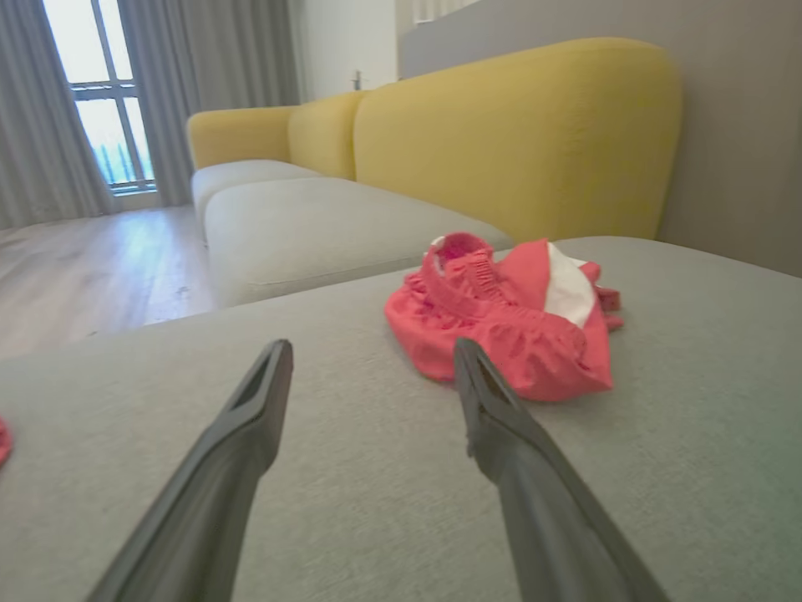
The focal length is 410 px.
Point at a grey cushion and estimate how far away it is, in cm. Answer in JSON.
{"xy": [735, 452], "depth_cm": 23.0}
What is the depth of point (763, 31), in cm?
63.9
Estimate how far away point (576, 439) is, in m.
0.24
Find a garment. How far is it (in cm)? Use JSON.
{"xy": [546, 341], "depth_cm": 24.7}
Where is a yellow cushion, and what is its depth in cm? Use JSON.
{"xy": [320, 124], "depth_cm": 195.9}
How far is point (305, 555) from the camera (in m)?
0.18
